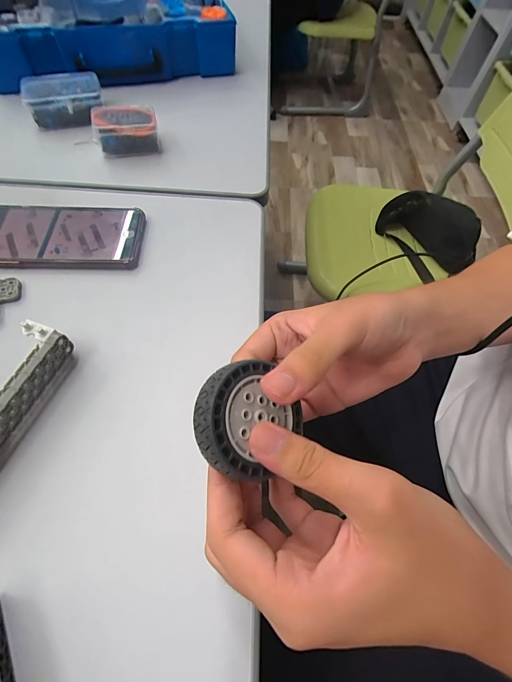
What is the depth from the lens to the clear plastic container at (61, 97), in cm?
42.7
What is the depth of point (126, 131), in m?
0.38
